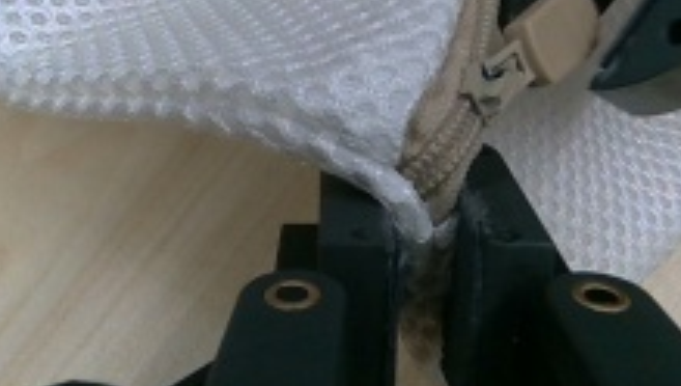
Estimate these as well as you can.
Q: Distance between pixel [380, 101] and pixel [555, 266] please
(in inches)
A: ~1.1 inches
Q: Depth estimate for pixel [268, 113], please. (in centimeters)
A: ~8.3 centimeters
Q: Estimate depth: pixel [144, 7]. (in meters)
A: ~0.115 meters
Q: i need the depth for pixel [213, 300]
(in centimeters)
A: ~14.4 centimeters
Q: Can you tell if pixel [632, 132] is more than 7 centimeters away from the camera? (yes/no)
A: Yes
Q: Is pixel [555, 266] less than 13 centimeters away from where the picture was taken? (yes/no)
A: Yes
